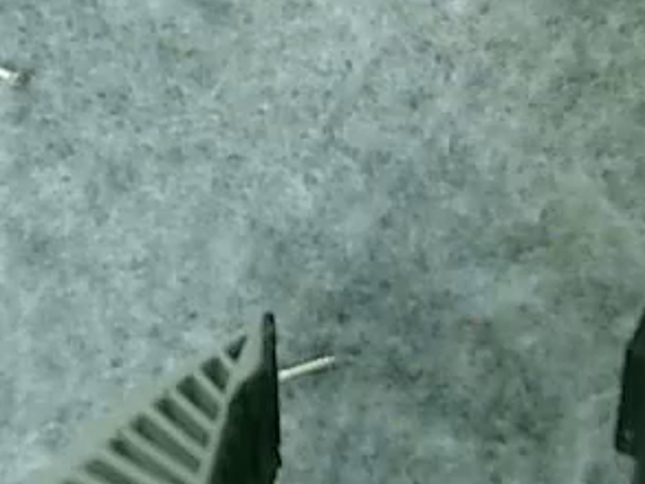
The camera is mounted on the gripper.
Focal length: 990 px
closer to camera: the surface at 152,221 or the surface at 161,454? surface at 161,454
From where this photo was taken, how far away is the surface at 219,265? In centimeters, please. Leave out the unit. 14.3
What's the camera depth reading for the surface at 23,326? In centimeters, please. Leave out the unit. 14.2
What distance separates the surface at 307,89 from the camera? In centimeters, please. Leave out the unit. 14.1
Depth estimate for the surface at 403,478, please. In centimeters, please. Leave out the unit. 14.6
